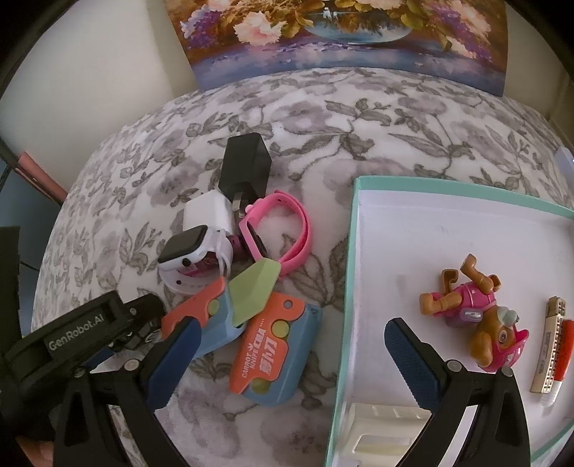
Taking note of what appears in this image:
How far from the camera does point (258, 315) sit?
0.416 feet

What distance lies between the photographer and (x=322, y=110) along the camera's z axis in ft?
0.711

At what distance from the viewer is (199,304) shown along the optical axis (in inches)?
5.22

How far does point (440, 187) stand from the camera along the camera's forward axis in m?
0.125

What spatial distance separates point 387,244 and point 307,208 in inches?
2.67

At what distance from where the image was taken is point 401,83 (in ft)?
0.714

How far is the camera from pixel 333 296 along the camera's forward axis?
142 mm

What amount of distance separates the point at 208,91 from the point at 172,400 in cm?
48.9

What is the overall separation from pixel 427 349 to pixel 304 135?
0.213 m

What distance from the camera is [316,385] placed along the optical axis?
0.402ft

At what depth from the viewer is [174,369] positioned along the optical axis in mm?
73

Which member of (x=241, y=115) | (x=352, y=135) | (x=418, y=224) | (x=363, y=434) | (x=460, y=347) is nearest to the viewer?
(x=363, y=434)

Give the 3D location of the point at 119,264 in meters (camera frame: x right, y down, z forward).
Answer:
(-0.203, 0.013, 0.203)

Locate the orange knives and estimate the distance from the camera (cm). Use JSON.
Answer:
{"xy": [266, 350], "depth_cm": 11.9}

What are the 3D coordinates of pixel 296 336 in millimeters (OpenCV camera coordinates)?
(3, 48, 121)

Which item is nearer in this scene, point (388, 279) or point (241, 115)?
point (388, 279)

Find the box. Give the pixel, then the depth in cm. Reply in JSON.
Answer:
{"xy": [448, 230], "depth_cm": 13.4}

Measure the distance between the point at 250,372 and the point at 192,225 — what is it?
11.4 cm

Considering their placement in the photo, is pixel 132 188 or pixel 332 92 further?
pixel 132 188
